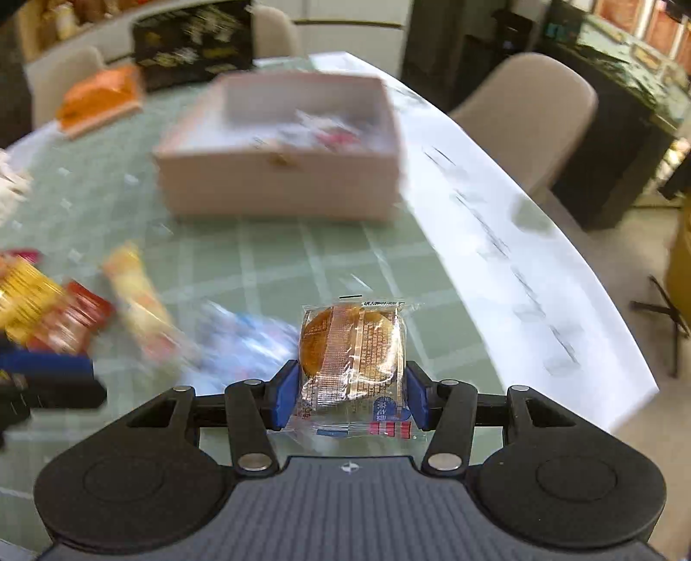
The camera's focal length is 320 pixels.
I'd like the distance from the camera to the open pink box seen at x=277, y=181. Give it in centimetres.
about 23.5 centimetres
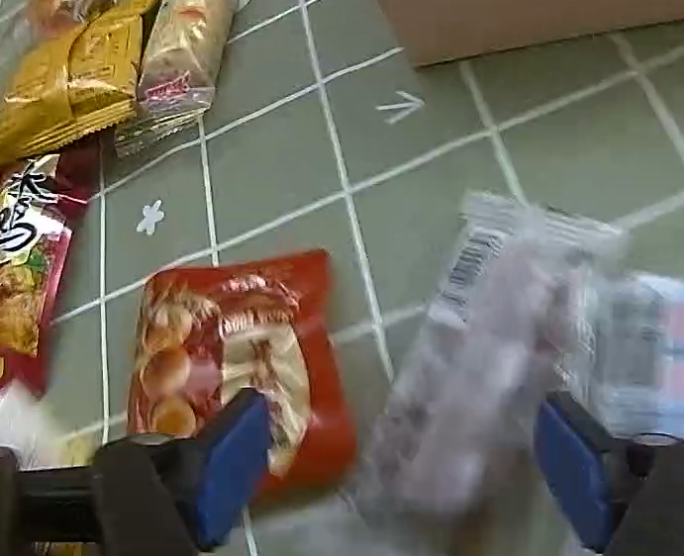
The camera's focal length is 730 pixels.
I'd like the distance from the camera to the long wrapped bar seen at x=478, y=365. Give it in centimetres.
about 19.3 centimetres
